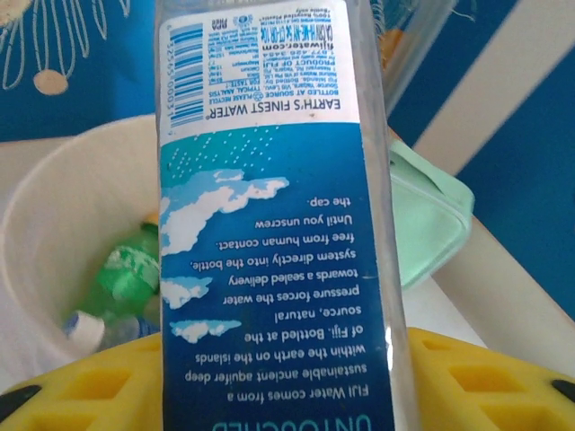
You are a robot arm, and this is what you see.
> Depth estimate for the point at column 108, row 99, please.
49.8 cm
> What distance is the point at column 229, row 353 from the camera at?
6.0 cm
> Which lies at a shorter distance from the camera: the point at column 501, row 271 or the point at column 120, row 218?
The point at column 120, row 218
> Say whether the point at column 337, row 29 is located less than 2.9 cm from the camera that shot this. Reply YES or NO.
NO
